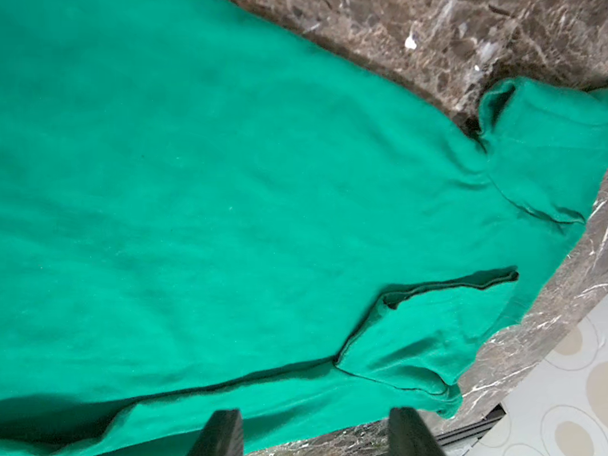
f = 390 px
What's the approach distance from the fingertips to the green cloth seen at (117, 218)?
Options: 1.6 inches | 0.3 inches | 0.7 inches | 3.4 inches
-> 3.4 inches
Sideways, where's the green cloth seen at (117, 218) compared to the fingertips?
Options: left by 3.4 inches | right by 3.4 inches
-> left by 3.4 inches
